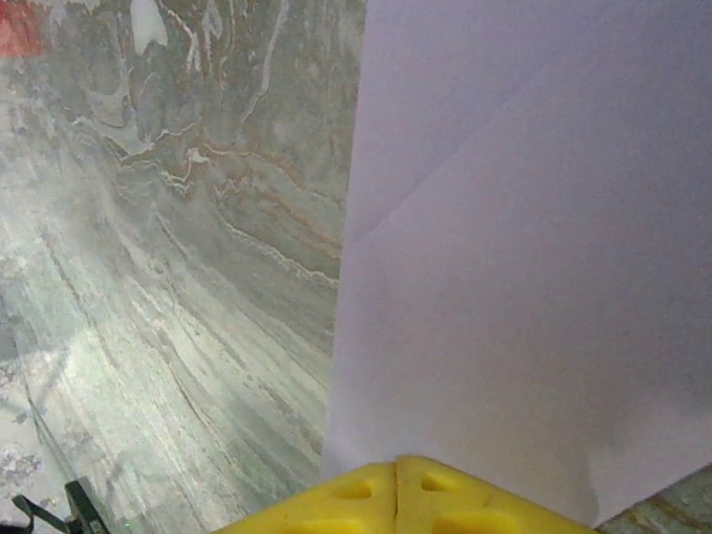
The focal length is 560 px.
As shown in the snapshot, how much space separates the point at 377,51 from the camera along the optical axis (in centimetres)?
7.7

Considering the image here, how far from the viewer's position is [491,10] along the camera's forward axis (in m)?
0.06

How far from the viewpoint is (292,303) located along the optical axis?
113 millimetres

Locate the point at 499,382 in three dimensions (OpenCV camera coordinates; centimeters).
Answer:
(1.9, 1.6, 7.3)

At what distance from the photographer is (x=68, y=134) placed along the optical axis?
0.22 meters

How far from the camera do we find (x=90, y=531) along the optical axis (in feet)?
1.41

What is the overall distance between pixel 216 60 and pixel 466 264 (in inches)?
2.85

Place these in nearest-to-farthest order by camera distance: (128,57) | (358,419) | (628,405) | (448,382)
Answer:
(628,405) → (448,382) → (358,419) → (128,57)

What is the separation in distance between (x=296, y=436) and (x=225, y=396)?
3.8 centimetres

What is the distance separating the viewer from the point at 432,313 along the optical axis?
8.0 cm

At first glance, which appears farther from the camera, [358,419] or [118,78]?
[118,78]

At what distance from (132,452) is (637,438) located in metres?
0.27

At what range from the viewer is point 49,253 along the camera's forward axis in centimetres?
32.0

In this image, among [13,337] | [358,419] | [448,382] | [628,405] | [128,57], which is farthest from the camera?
[13,337]

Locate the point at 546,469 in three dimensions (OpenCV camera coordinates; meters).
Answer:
(0.025, 0.026, 0.070)

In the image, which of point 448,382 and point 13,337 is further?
point 13,337

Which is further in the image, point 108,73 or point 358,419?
point 108,73

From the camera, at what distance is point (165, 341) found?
0.19m

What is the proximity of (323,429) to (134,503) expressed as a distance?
0.782ft

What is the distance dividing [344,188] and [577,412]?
1.93 inches

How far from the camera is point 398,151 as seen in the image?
0.258 ft

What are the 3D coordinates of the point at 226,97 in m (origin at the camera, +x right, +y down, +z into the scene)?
(-0.026, -0.034, 0.115)

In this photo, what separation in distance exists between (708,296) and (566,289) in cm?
1.5
